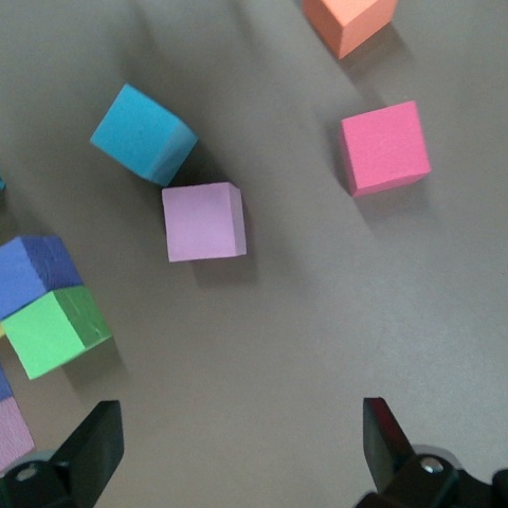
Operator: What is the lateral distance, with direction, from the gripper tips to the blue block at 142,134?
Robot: left by 3.8 in
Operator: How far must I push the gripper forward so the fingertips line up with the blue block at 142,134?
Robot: about 8.1 in
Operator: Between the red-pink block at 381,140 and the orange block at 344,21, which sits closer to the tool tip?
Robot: the red-pink block
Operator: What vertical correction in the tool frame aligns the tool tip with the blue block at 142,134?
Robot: up by 5.5 in
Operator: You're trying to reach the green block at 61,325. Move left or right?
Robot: left
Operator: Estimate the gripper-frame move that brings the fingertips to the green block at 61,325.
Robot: left by 6.9 in, then down by 1.1 in, then forward by 8.0 in
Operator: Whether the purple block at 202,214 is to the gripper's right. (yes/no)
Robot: no
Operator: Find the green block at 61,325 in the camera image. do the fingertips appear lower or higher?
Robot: lower
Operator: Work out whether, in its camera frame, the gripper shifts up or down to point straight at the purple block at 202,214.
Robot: up
